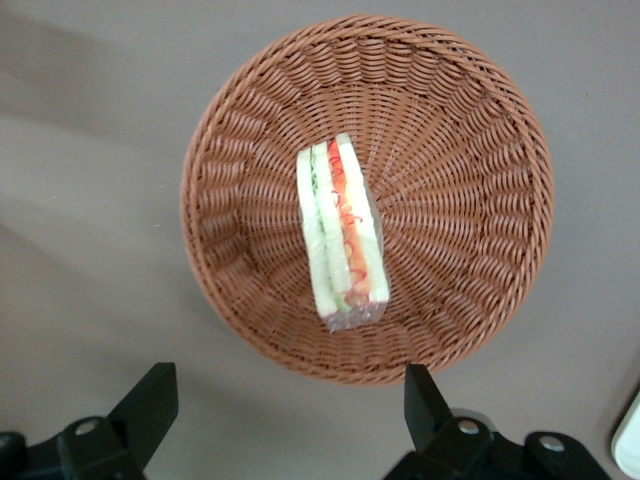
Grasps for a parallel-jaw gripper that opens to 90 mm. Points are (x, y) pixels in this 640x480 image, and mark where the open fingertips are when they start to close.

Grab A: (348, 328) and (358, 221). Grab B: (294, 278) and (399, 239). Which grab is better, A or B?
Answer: B

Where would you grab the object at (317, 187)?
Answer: [[288, 278], [406, 231]]

